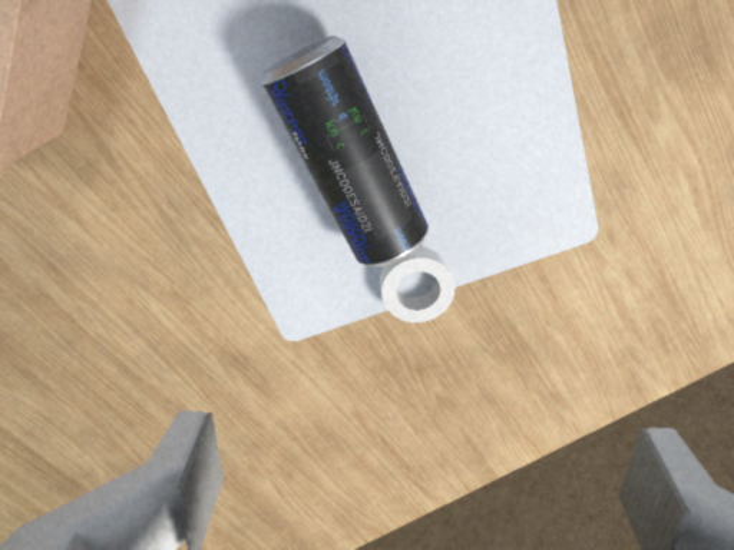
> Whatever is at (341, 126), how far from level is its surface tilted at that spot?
approx. 13 degrees
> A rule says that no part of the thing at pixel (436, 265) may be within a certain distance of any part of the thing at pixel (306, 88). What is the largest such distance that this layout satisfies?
approx. 0.7 in
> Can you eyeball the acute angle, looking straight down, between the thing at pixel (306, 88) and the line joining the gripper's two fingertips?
approx. 64 degrees
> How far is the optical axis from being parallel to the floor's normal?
approx. 28 degrees
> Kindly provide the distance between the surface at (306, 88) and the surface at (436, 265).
approx. 6.1 in
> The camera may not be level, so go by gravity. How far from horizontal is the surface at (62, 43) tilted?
approx. 90 degrees
